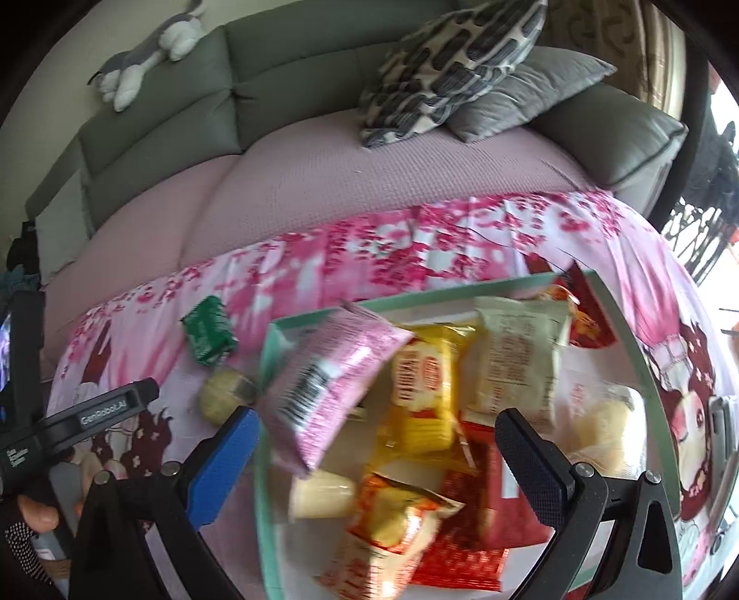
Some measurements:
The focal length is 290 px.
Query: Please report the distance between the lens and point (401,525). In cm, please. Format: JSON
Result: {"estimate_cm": 11.9}
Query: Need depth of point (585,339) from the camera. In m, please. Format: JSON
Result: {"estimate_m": 0.149}
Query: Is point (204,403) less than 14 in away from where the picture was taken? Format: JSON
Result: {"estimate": true}
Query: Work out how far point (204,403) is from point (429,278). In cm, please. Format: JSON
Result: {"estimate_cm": 22.2}
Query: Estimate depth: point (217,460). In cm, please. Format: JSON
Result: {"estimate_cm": 7.3}
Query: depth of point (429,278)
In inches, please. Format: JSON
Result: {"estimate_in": 10.0}
